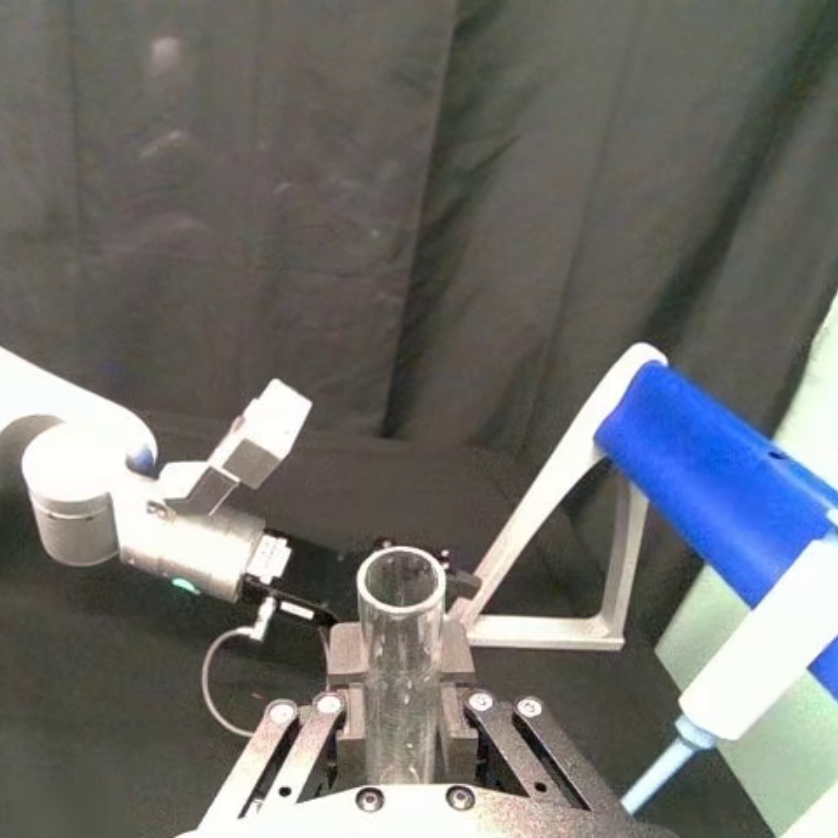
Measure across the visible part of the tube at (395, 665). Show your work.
Physical span ~ 1.6 cm
Opposite edges: (367, 665), (439, 665)
Apparent span = 439 - 367 = 72 px
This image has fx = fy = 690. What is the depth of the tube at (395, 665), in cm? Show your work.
Depth = focal length * physical span / apparent span = 690 * 1.6 / 72 = 15.3 cm
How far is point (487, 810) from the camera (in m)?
0.112
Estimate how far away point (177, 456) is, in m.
0.774
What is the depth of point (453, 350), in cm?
85.3
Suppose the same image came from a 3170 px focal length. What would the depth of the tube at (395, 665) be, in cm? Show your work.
Depth = focal length * physical span / apparent span = 3170 * 1.6 / 72 = 70.4 cm
